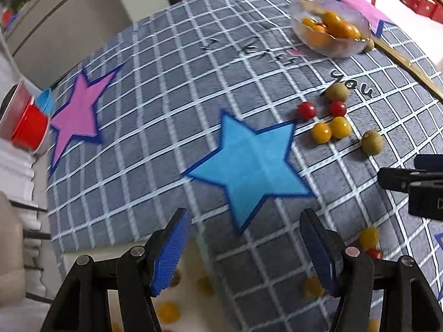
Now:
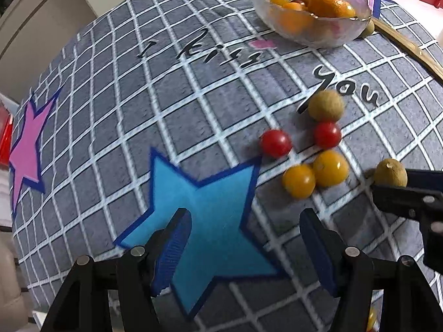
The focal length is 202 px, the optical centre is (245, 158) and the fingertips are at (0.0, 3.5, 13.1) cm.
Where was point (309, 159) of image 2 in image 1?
[327, 122]
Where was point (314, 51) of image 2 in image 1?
[331, 60]
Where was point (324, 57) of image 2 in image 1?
[337, 64]
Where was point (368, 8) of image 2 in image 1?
[370, 31]
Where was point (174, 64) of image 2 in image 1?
[235, 57]
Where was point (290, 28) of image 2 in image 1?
[315, 43]
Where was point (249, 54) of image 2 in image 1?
[288, 58]
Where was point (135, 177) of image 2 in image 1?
[208, 127]
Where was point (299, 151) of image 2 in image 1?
[320, 118]
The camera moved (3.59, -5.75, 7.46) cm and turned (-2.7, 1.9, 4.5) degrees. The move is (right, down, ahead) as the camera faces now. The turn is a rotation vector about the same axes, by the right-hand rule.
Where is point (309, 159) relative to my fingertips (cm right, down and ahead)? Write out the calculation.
Same point in image 1: (327, 122)
Lens distortion: too large to triangulate
Depth ≈ 13.8 cm
Right of the camera = (x - centre x) · depth / focal length = (309 - 245) · 13.8 / 202 = 4.4 cm
Down from the camera = (y - centre y) · depth / focal length = (159 - 158) · 13.8 / 202 = 0.1 cm
From the fingertips = (right, down, depth) - fingertips = (4.4, 0.1, 13.8) - (0.0, 3.5, 13.1) = (4.4, -3.4, 0.7) cm
Would closing now pinch that exact spot? no
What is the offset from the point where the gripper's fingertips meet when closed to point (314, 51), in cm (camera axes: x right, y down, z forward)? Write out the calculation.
Same point in image 1: (331, 60)
Lens distortion: too large to triangulate
Depth ≈ 16.7 cm
Right of the camera ≈ 6.8 cm
Down from the camera ≈ -10.4 cm
From the fingertips = (right, down, depth) - fingertips = (6.8, -10.4, 16.7) - (0.0, 3.5, 13.1) = (6.8, -13.9, 3.6) cm
Would closing now pinch that exact spot? no
